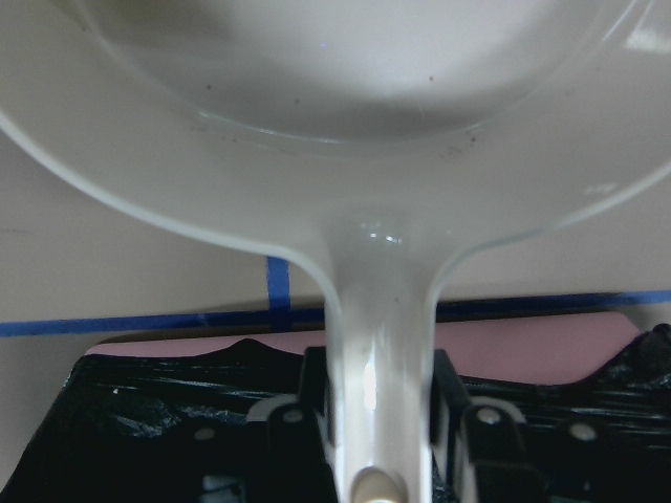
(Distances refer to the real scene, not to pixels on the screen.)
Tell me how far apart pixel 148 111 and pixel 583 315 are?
0.766 ft

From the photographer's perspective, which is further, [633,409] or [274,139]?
[633,409]

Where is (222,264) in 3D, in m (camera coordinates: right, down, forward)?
(-0.058, 0.007, 0.235)

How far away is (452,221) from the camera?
0.16 metres

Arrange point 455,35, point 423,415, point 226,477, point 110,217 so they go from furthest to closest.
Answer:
point 110,217
point 455,35
point 423,415
point 226,477

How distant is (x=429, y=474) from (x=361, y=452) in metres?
0.02

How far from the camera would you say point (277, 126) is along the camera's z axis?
0.578 ft

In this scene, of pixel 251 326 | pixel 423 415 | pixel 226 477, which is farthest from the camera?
pixel 251 326

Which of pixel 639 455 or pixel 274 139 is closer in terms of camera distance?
pixel 639 455

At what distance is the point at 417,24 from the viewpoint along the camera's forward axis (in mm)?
166

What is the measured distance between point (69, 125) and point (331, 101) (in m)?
0.08

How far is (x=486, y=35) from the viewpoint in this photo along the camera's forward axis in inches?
6.60

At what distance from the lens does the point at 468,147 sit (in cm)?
17.2

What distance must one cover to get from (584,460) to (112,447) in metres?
0.18

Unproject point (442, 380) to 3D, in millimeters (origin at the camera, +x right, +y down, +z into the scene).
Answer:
(26, 35, 131)

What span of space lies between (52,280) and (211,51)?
0.14 m

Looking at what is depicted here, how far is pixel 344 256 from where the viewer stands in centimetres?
15.5

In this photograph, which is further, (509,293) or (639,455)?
(509,293)

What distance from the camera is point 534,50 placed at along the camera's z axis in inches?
6.66

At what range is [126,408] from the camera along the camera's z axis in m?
0.22

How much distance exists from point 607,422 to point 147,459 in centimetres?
19.4

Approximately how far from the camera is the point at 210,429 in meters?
0.10

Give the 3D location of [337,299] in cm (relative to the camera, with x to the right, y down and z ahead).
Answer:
(-0.2, 1.5, 15.0)
